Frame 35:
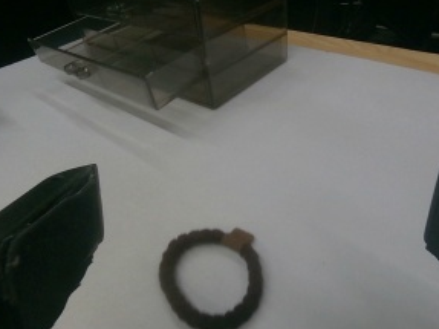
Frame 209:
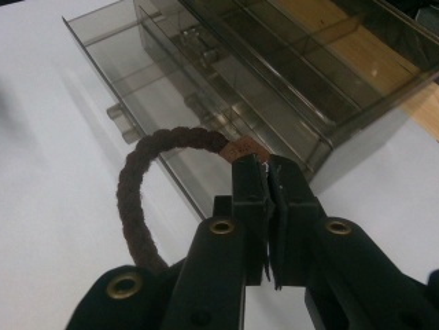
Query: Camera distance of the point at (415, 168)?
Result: The point at (415, 168) lies at roughly 26.4 cm from the camera.
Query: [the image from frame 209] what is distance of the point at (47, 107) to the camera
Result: Judging by eye, the point at (47, 107) is 28.2 cm from the camera.
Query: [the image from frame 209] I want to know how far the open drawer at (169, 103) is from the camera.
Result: Seen from the camera, the open drawer at (169, 103) lies at a depth of 29.0 cm.
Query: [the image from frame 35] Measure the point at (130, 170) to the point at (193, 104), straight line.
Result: The estimated distance from the point at (193, 104) to the point at (130, 170) is 10.8 cm.
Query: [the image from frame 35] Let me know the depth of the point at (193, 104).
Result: Seen from the camera, the point at (193, 104) lies at a depth of 34.7 cm.
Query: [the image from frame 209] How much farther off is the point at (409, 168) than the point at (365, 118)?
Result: The range offset of the point at (409, 168) beyond the point at (365, 118) is 10.6 cm.
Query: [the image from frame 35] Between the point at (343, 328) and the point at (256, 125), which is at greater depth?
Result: Between the point at (343, 328) and the point at (256, 125), the greater distance from the camera belongs to the point at (256, 125).
